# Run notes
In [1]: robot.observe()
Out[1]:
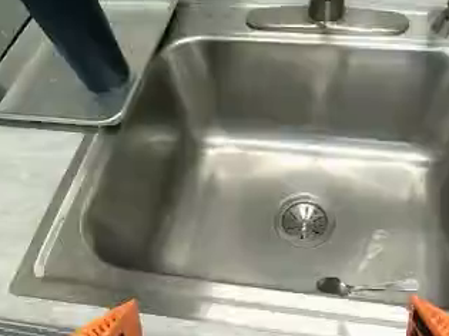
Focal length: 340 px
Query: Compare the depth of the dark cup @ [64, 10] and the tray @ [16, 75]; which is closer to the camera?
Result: the dark cup
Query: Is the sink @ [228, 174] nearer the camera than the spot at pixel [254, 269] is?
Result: no
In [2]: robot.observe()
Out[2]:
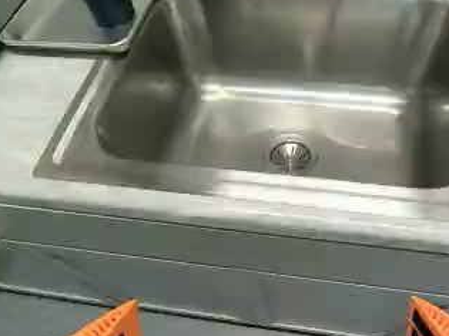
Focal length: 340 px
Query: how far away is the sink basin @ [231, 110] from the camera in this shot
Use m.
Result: 0.798 metres
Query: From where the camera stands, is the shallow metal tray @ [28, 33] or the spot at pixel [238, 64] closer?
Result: the shallow metal tray @ [28, 33]
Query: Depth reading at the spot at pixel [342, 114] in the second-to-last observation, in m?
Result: 0.641 metres
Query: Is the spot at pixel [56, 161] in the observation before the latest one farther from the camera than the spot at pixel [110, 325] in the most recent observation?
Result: yes
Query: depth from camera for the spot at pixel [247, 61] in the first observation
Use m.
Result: 0.619 metres
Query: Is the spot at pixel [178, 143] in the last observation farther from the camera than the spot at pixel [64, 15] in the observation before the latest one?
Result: yes
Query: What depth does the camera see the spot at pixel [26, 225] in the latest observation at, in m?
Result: 0.566 metres
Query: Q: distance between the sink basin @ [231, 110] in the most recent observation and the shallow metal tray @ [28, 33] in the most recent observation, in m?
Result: 0.382 metres
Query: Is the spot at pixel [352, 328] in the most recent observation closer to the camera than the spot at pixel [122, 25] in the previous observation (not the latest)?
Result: no
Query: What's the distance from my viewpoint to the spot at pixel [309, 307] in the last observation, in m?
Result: 0.717 metres
